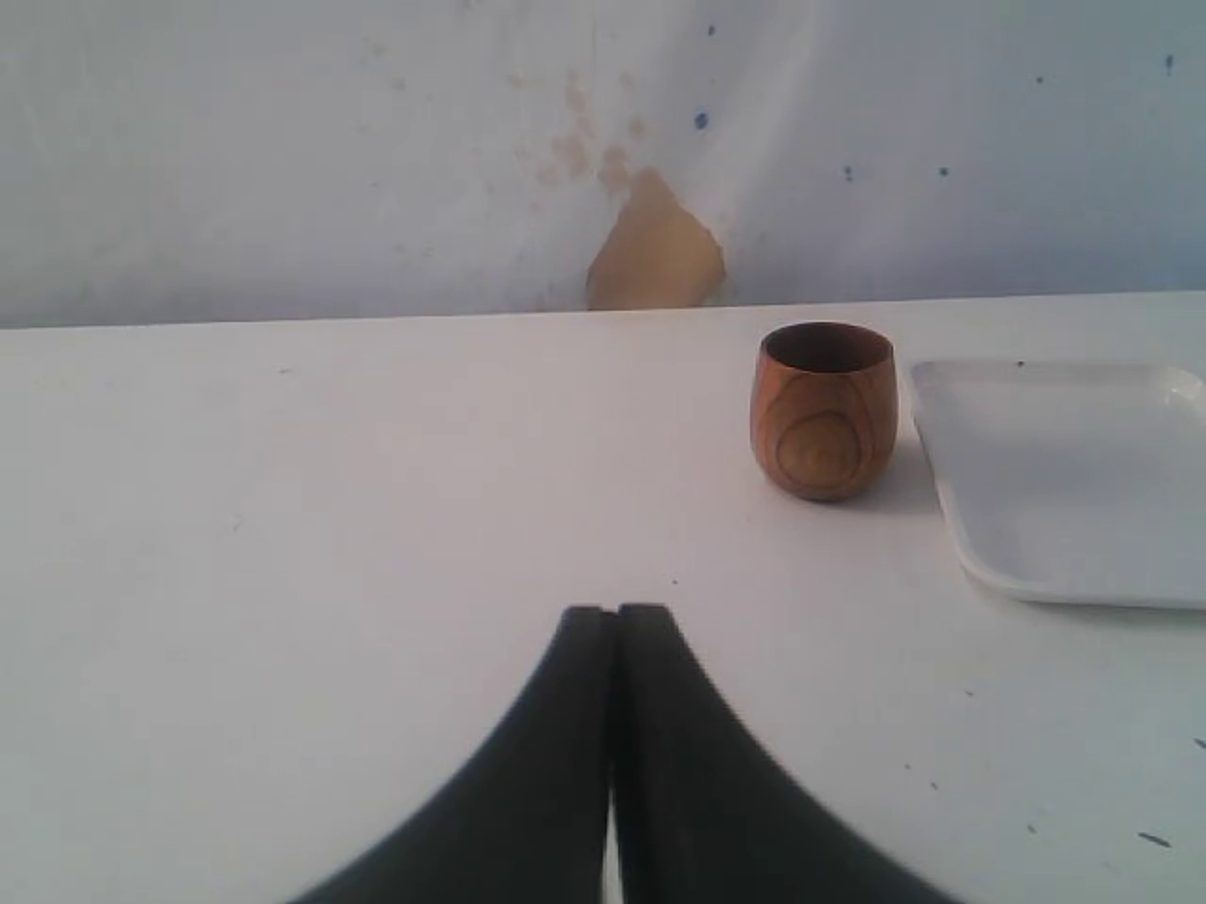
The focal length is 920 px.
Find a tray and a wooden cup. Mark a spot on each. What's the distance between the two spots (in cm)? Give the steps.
Tray: at (1075, 473), depth ≈ 49.0 cm
Wooden cup: at (824, 407), depth ≈ 45.3 cm
Gap across the image ≈ 14.3 cm
Depth gap = 49.0 - 45.3 = 3.7 cm
Straight-line distance = sqrt(gap across the image^2 + depth gap^2) = sqrt(14.3^2 + 3.7^2) = 14.8 cm
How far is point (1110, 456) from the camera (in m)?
0.503
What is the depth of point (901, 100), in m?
0.692
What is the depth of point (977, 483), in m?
0.487
